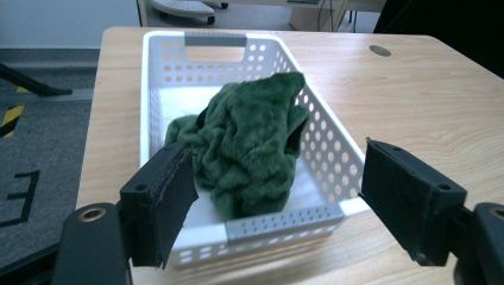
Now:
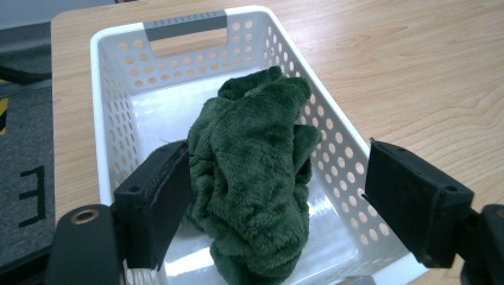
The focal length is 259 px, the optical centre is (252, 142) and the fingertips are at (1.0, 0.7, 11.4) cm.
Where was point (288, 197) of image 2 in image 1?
[281, 139]
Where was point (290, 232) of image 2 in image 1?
[280, 164]
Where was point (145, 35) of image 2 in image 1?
[183, 40]
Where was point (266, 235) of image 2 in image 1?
[262, 160]
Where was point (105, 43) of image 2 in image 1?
[153, 40]
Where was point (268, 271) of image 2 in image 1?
[258, 202]
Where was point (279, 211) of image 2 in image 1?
[274, 145]
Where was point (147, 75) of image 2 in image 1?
[177, 73]
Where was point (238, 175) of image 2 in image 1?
[246, 121]
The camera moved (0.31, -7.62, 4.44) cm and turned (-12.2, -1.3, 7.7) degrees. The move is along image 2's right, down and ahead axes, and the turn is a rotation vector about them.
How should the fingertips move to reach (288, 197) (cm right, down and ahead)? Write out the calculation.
Match in image 1: (281, 139)
Lens distortion: small
Without the rotation = (281, 139) rotated by (12.2, 1.3, -7.7) degrees = (283, 78)
Disparity in y = 78 - 197 = -119 px
Pixels from centre = 78 - 142 = -64 px
Depth = (focal length * move down - pixels from centre * move ahead) / disparity = (259 * (-7.62) - (-64) * 4.44) / (-119) = (-1973.58 - (-284.16)) / (-119) = -1689.42 / (-119) = 14.2 cm
Right of the camera = (x - centre x) * depth / focal length = (288 - 252) * 14.2 / 259 = 2.0 cm
Down from the camera = (y - centre y) * depth / focal length = (197 - 142) * 14.2 / 259 = 3.0 cm
From the fingertips = (right, down, depth) - fingertips = (2.0, 3.0, 14.2) - (1.0, 0.7, 11.4) = (1.0, 2.3, 2.8) cm
Is that point where the fingertips would close? no
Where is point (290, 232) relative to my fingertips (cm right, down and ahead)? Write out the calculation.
Match in image 1: (280, 164)
Lens distortion: small
Without the rotation = (280, 164) rotated by (12.2, 1.3, -7.7) degrees = (285, 104)
Disparity in y = 104 - 232 = -128 px
Pixels from centre = 104 - 142 = -38 px
Depth = (focal length * move down - pixels from centre * move ahead) / disparity = (259 * (-7.62) - (-38) * 4.44) / (-128) = (-1973.58 - (-168.72)) / (-128) = -1804.86 / (-128) = 14.1 cm
Right of the camera = (x - centre x) * depth / focal length = (290 - 252) * 14.1 / 259 = 2.1 cm
Down from the camera = (y - centre y) * depth / focal length = (232 - 142) * 14.1 / 259 = 4.9 cm
From the fingertips = (right, down, depth) - fingertips = (2.1, 4.9, 14.1) - (1.0, 0.7, 11.4) = (1.1, 4.2, 2.7) cm
Is that point where the fingertips would close? no
